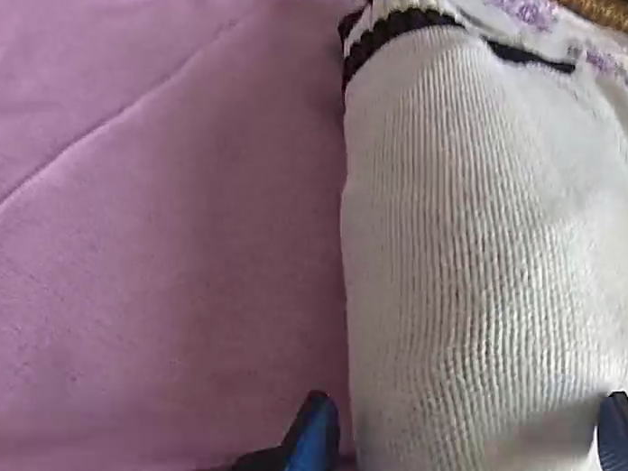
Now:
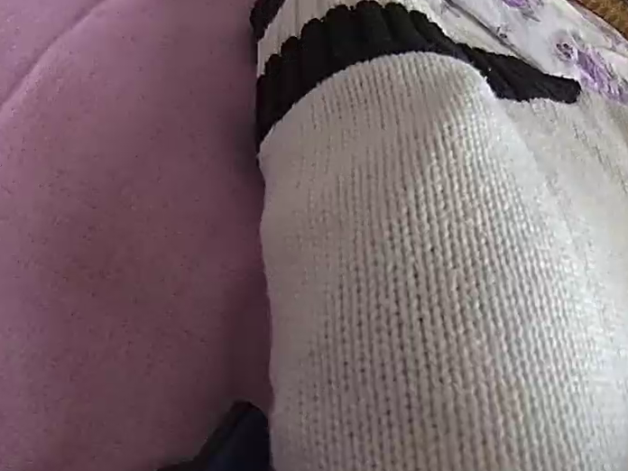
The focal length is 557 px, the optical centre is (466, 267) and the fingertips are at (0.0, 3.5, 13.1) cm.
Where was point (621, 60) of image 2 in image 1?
out of view
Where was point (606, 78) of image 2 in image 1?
[615, 72]
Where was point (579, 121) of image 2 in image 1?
[570, 85]
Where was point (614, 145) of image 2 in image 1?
[599, 103]
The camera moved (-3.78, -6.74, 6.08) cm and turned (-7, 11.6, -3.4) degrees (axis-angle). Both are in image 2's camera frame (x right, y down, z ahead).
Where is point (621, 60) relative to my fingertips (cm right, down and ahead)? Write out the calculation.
In image 1: out of view, so can't triangulate
Depth ≈ 31.0 cm
Right of the camera ≈ 9.3 cm
Down from the camera ≈ -12.5 cm
Offset = (right, down, depth) - fingertips = (9.3, -12.5, 31.0) - (0.0, 3.5, 13.1) = (9.3, -16.0, 17.9) cm
Between the fingers? no
